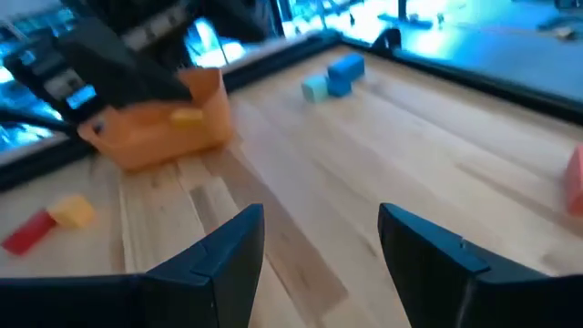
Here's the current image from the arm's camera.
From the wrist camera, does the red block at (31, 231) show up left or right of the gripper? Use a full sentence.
To line up with the red block at (31, 231), the gripper must shift left.

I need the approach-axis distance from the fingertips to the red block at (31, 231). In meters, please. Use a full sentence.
In the pointing direction, the distance still to close between the jaws and the red block at (31, 231) is 0.215 m.

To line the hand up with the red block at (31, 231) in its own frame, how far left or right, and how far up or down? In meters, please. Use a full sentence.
Aligning the claw with the red block at (31, 231) in gripper coordinates takes 0.341 m left and 0.150 m down.

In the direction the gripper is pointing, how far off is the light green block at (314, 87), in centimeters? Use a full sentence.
For the fingertips to be even with the light green block at (314, 87), the arm must advance 39.2 cm.

